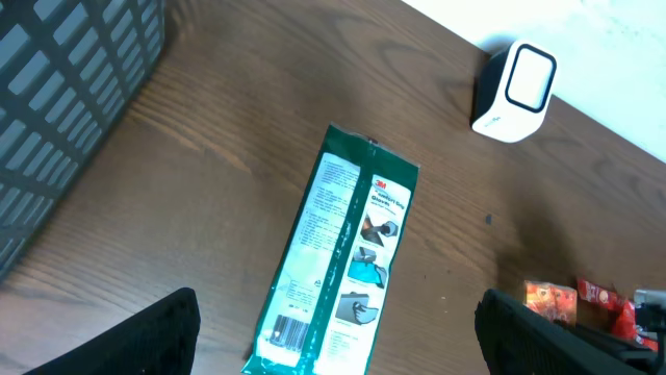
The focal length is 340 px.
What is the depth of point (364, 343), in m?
0.385
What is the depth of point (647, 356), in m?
0.298
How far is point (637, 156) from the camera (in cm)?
64.0
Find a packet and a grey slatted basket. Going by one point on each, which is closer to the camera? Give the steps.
Packet: pixel (317, 326), depth ≈ 37.1 cm
Grey slatted basket: pixel (81, 46), depth ≈ 20.9 cm
Compare the depths: 20.9 < 37.1
Answer: grey slatted basket
